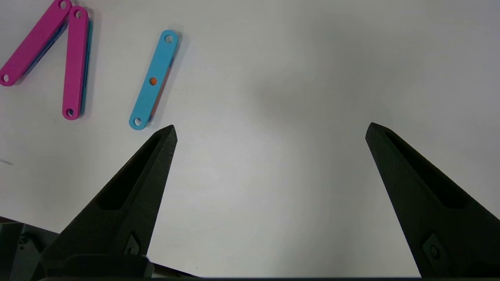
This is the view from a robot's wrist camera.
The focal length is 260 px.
(1) How wide do my fingers need to spread to hold the blue strip at 164,55? Tell me briefly.
Solution: Probably around 2.1 cm.
(2) Measure the blue strip at 164,55 for me, longest side. Tell me briefly.
Solution: 11.9 cm.
